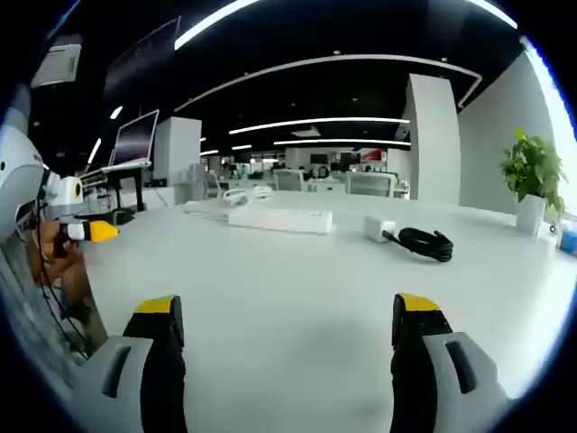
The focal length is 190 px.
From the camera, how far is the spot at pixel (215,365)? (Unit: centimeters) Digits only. 8.1
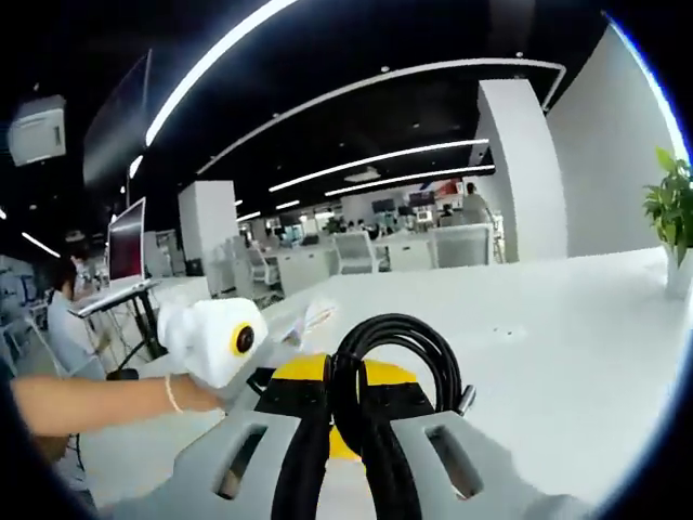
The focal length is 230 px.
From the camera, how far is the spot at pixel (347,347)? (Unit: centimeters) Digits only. 12.4
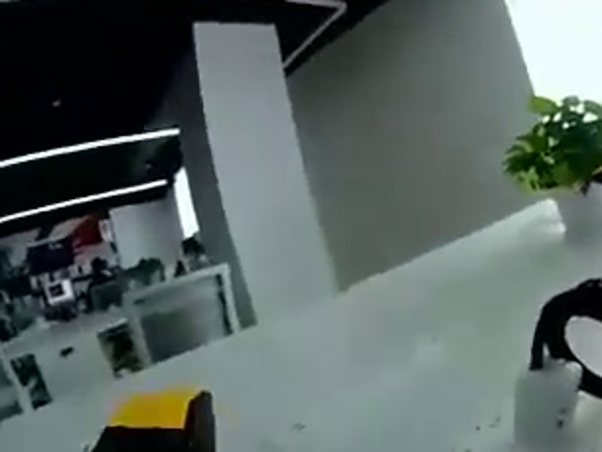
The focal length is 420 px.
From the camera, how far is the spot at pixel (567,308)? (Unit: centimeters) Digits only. 19.8
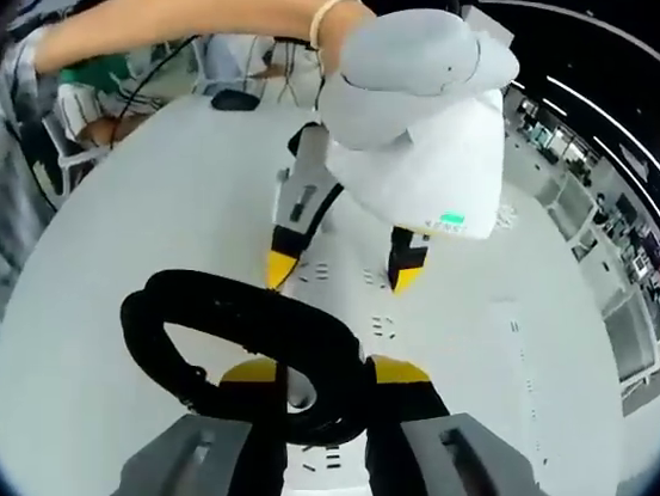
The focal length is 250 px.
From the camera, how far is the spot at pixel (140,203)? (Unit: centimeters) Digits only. 22.4
